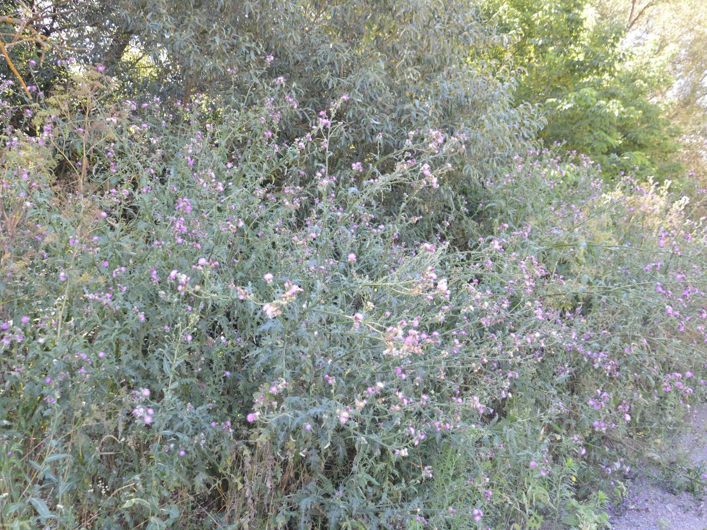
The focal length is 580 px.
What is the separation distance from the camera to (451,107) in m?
5.52

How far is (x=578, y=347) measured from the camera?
3575 millimetres

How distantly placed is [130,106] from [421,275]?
2194mm

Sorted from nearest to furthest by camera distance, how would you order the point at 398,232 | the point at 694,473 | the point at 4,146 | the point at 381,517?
the point at 381,517
the point at 4,146
the point at 694,473
the point at 398,232

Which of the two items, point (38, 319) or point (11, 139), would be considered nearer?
point (38, 319)

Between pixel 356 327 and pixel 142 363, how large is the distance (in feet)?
2.88

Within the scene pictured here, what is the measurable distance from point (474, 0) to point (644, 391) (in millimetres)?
5430

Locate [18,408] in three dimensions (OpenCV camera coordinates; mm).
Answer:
(-1209, 520, 2152)

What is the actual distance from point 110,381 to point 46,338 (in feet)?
1.27

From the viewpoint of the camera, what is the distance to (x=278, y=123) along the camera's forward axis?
4.83 metres

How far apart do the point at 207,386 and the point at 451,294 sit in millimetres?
1561

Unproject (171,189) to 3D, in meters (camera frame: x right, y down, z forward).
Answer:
(-1.00, -0.41, 3.23)

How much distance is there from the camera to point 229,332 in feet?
8.49

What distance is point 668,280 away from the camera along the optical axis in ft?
13.7

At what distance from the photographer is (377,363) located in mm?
2662

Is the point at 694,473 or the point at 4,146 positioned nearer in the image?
the point at 4,146

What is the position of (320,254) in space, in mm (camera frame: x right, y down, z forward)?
(-162, -50, 2848)

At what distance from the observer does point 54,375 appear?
2065 mm

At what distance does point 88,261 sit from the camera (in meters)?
2.45

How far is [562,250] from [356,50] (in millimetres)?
2635

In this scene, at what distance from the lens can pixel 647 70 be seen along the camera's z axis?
12139 millimetres

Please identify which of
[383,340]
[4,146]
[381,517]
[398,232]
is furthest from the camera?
[398,232]

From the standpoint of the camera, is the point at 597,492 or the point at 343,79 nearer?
the point at 597,492
